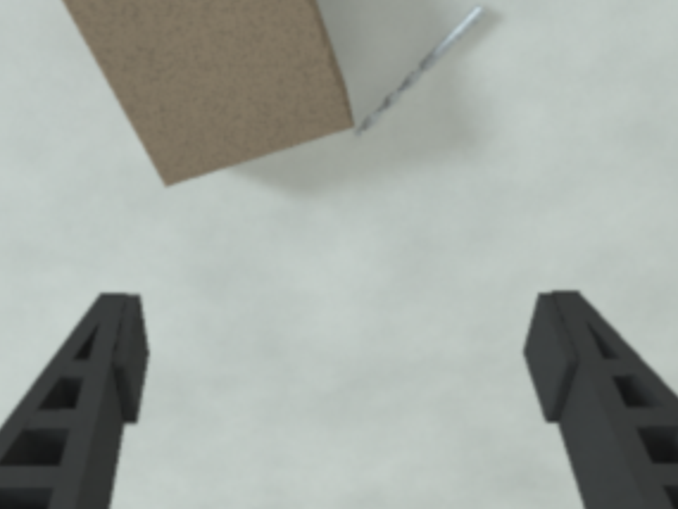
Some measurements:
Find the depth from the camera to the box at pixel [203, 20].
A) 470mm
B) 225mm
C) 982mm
B
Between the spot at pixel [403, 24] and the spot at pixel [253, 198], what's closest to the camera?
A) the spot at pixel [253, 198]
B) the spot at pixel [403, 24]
B
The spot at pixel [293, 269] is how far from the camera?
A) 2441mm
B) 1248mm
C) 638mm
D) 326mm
D
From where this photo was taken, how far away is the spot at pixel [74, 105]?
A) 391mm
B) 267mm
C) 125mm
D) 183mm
B
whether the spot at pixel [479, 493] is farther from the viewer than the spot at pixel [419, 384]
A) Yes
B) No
A
